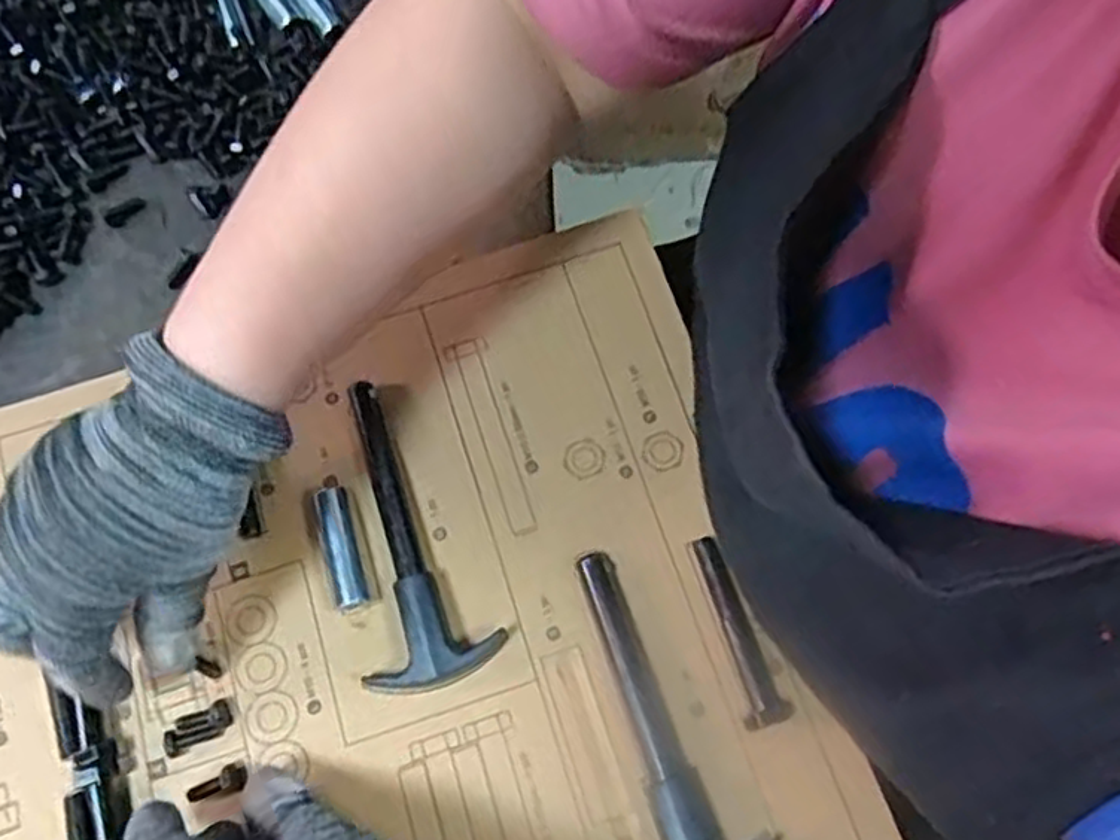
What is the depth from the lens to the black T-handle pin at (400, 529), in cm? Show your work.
Edge pixels: (370, 382), (384, 691)
Physical span parallel to the image plane ≈ 12.7 cm
Apparent span = √((384 − 370)² + (691 − 382)²) = 309 px
Focal length ≈ 890 px
Depth = focal length × physical span / apparent span = 890 × 12.7 / 309 = 36.6 cm
